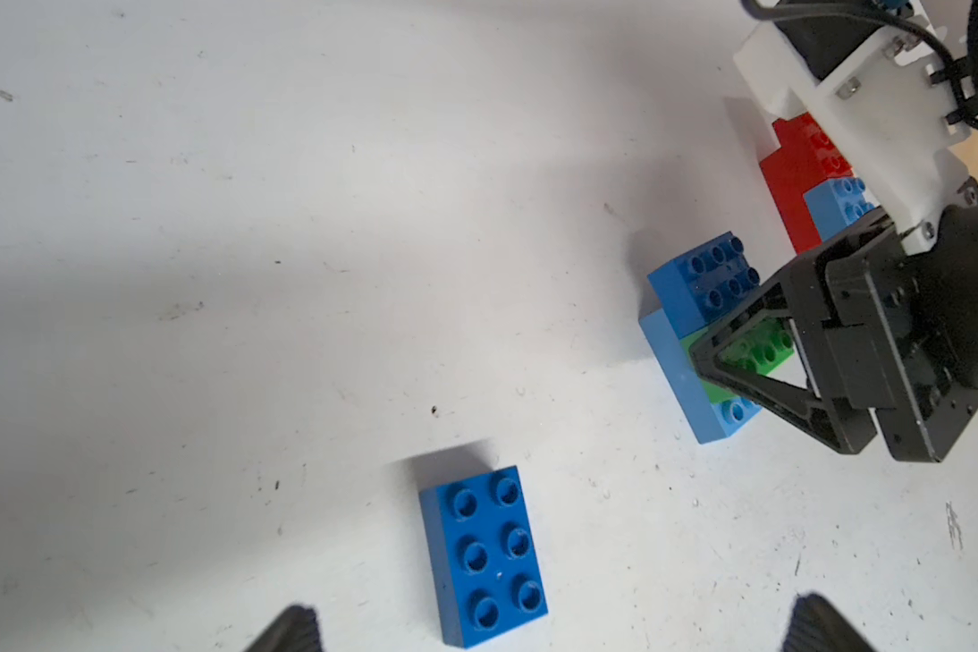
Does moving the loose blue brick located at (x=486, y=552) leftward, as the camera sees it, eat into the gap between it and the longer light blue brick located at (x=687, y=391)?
No
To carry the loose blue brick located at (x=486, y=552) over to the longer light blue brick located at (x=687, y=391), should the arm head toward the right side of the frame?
Yes
